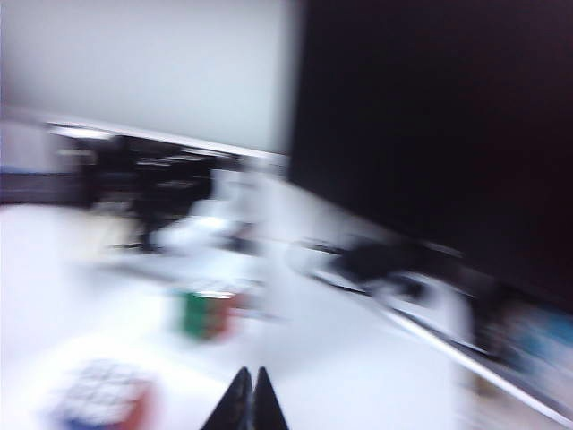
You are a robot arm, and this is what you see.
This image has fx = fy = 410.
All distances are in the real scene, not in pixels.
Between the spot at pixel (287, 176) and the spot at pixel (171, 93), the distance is 263mm.
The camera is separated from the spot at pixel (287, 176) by 618mm.
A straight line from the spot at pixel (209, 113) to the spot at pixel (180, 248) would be 239mm long.
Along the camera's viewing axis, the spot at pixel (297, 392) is 400mm out.
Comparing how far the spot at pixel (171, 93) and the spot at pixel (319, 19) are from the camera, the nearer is the spot at pixel (319, 19).
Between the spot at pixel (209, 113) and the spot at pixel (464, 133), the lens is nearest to the spot at pixel (464, 133).
